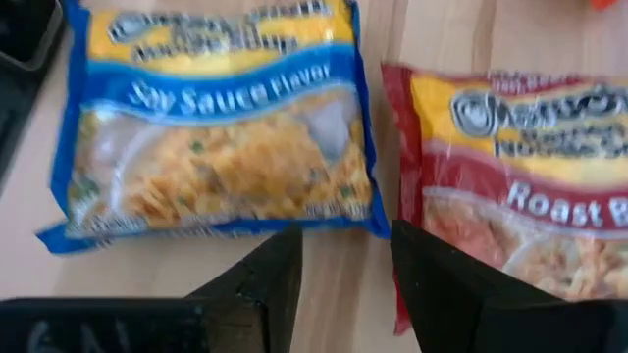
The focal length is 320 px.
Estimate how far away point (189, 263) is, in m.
0.145
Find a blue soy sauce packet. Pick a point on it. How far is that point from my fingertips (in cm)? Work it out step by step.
Where the fingertips would meet: pixel (346, 232), depth ≈ 10.9 cm
Blue soy sauce packet: pixel (220, 127), depth ≈ 11.7 cm
Forward = object depth − fingertip depth = 11.7 − 10.9 = 0.8 cm
Right of the fingertips ≈ -4.6 cm
Down from the fingertips ≈ -3.7 cm
Distance = √(forward² + right² + down²) = √(0.8² + (-4.6)² + (-3.7)²) = 6.0 cm
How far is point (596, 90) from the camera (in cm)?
12.9
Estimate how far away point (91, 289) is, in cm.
14.3
